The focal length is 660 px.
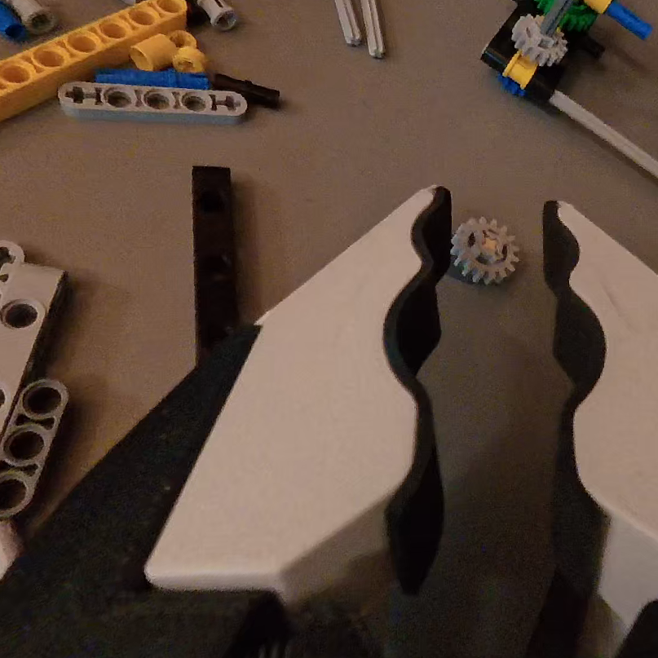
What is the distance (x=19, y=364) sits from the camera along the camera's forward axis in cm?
13.8

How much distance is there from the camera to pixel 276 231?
16.6 cm

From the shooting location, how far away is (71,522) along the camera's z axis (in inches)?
3.17

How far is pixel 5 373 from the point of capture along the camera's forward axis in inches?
5.41

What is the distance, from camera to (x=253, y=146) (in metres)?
0.174

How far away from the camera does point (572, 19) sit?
0.612 ft

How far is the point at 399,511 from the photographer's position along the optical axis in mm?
73

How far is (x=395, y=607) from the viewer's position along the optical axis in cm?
13.9

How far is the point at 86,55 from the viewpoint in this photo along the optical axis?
0.165m
